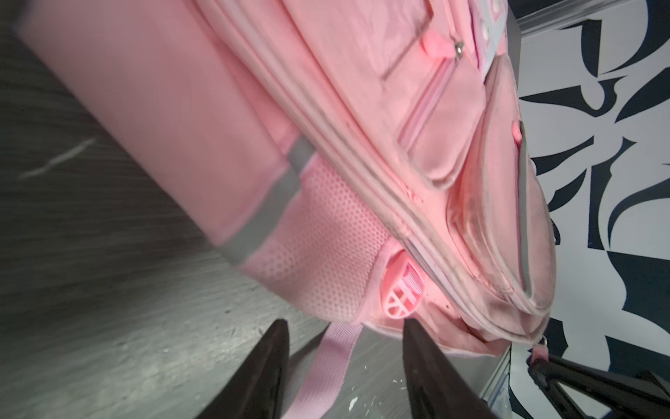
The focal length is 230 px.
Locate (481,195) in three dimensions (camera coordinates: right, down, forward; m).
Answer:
(0.095, -0.004, 0.161)

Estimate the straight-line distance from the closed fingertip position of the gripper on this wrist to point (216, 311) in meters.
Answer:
0.073

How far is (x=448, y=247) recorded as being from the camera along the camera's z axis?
143 mm

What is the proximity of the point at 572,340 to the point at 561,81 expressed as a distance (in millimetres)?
538

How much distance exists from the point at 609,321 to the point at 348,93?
713 millimetres

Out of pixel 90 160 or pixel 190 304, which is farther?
pixel 190 304

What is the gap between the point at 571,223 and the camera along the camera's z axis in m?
0.517

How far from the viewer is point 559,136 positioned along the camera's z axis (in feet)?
1.740

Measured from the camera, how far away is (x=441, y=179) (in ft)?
0.461

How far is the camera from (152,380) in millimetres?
107

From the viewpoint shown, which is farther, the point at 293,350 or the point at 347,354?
the point at 347,354

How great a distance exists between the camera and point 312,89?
0.293 feet

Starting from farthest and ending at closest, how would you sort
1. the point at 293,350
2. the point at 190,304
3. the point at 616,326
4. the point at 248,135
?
the point at 616,326 → the point at 293,350 → the point at 190,304 → the point at 248,135

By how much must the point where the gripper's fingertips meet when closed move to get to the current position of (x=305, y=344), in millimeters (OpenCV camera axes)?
(-25, 43, 71)

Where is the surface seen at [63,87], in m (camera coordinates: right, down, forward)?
(-0.101, -0.038, 0.085)

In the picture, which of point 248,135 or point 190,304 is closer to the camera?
point 248,135

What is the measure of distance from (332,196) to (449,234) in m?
0.098

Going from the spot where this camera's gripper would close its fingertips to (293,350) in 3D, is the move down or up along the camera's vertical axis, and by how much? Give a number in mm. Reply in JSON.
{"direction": "down", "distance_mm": 44}

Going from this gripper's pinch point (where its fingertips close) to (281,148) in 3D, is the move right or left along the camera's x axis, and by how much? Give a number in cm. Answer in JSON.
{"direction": "left", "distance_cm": 2.4}

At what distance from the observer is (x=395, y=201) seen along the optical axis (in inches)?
4.59

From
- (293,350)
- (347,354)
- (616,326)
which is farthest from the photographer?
(616,326)

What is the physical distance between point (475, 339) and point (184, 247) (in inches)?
9.18

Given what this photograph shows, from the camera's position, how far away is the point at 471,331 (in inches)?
8.02

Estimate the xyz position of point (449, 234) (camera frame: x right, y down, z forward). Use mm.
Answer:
(74, 21, 161)

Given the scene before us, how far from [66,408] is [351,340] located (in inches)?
5.98

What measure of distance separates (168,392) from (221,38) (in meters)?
0.146

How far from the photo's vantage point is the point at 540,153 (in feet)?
1.821
